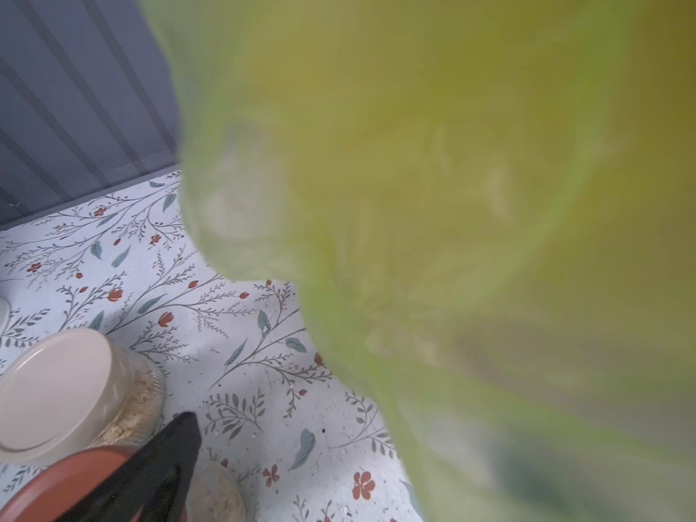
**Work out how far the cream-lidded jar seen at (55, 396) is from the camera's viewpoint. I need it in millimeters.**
184 millimeters, roughly.

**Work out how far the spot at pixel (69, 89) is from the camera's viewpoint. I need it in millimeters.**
350 millimeters, roughly.

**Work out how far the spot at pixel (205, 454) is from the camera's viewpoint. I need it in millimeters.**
226 millimeters, roughly.

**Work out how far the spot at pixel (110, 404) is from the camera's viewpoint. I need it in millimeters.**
188 millimeters, roughly.

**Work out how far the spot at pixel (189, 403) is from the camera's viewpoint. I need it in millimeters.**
247 millimeters, roughly.

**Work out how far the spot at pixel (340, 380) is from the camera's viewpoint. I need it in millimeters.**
251 millimeters, roughly.

